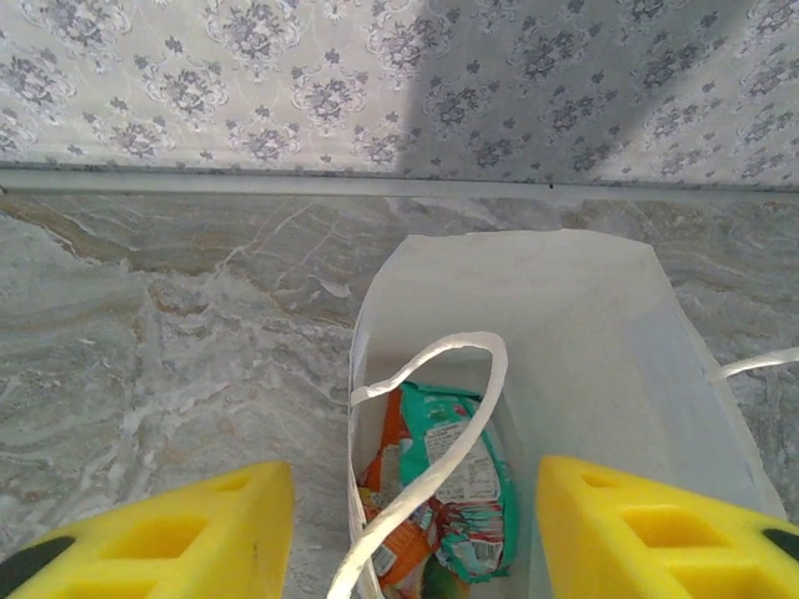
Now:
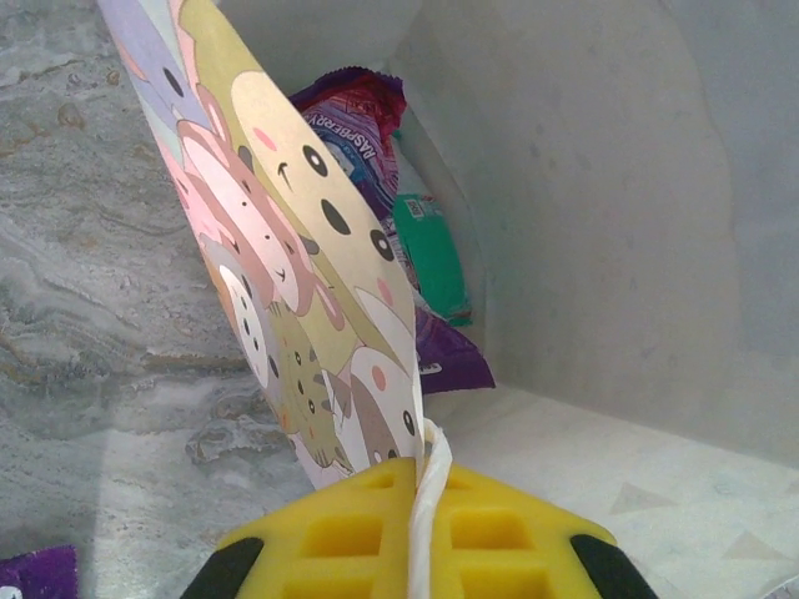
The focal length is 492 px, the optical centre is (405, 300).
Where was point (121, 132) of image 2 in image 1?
[258, 432]
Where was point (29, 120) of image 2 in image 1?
[198, 433]
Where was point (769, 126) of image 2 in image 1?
[701, 468]
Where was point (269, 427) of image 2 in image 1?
out of view
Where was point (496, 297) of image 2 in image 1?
hidden
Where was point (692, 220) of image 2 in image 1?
hidden
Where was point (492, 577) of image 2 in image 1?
on the gripper
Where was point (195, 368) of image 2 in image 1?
out of view
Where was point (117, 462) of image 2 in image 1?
out of view
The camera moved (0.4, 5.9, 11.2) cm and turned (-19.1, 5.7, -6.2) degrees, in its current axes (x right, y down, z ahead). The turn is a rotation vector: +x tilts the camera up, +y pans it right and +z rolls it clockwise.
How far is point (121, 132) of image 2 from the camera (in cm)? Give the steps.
Match in image 1: (258, 432)
Lens distortion: small
With the camera's turn undone = (258, 432) rotated by (19.1, -5.7, 6.2) degrees = (203, 247)
Parallax in y = 247 - 132 = 115 px
Pixels from centre = 247 - 300 = -53 px
Depth = (focal length · move down - pixels from centre · move ahead) / parallax = (492 · 5.9 - (-53) · 11.2) / 115 = (2902.8 - (-593.6)) / 115 = 3496.4 / 115 = 30.4 cm
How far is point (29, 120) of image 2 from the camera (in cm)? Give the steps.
Match in image 1: (198, 433)
Lens distortion: small
With the camera's turn undone = (198, 433) rotated by (19.1, -5.7, 6.2) degrees = (139, 242)
Parallax in y = 242 - 120 = 122 px
Pixels from centre = 242 - 300 = -58 px
Depth = (focal length · move down - pixels from centre · move ahead) / parallax = (492 · 5.9 - (-58) · 11.2) / 122 = (2902.8 - (-649.6)) / 122 = 3552.4 / 122 = 29.1 cm
